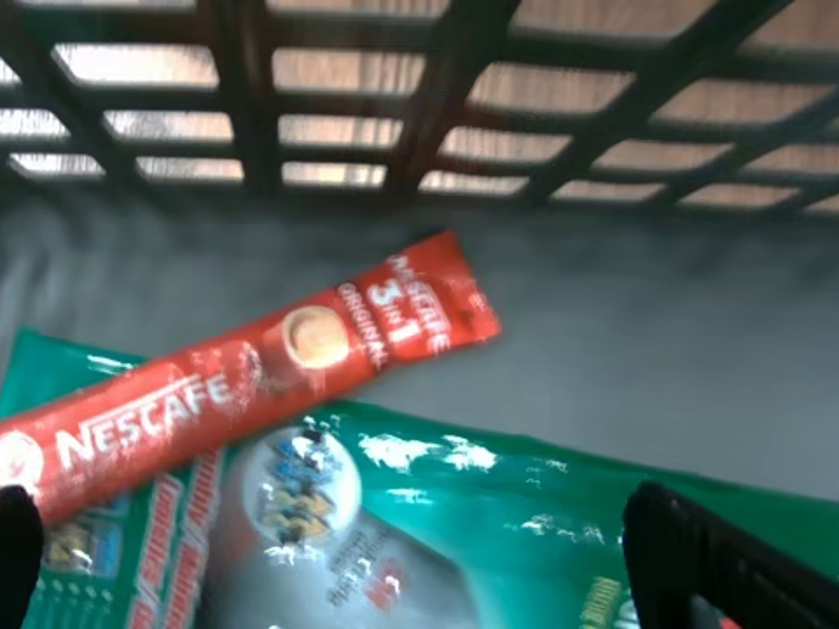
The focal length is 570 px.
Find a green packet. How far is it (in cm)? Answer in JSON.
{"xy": [448, 523], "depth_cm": 16.3}
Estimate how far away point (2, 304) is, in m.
0.170
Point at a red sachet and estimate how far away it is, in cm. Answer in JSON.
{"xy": [79, 448], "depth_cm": 14.9}
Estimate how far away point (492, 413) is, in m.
0.170
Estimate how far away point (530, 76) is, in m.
0.100
